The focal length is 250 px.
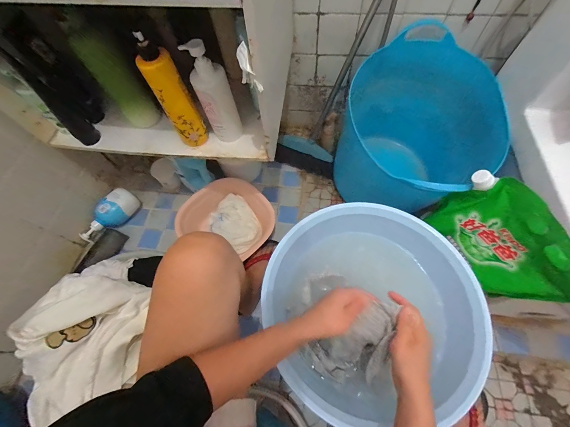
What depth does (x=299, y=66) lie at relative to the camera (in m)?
0.826

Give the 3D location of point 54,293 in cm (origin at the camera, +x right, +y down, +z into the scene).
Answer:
(-49.1, 17.1, 53.2)

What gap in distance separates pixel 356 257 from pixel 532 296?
33.7 centimetres

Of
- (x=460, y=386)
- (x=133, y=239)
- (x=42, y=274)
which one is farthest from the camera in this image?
(x=133, y=239)

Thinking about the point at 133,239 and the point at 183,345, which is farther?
the point at 133,239

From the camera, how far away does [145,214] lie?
860 millimetres

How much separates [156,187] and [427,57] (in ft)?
3.210

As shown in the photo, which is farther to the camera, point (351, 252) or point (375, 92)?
point (375, 92)

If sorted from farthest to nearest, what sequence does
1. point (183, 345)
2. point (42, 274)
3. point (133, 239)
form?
point (133, 239), point (42, 274), point (183, 345)

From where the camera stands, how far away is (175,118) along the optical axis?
50.6 cm

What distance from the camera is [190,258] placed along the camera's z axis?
1.134 ft

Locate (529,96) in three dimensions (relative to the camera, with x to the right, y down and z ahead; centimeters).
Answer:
(51.8, -24.9, 52.8)

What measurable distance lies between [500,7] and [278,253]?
825mm

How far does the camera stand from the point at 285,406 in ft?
1.917

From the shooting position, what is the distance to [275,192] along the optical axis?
939mm

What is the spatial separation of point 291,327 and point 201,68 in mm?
462

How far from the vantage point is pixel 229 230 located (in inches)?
32.23

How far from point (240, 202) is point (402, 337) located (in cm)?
64.6

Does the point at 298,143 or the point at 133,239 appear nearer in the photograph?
the point at 133,239

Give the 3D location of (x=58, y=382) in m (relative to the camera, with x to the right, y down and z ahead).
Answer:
(-0.418, 0.312, 0.460)

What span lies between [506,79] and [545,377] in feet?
2.494

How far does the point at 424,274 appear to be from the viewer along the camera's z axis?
0.552 meters

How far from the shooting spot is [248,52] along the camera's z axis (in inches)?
13.47
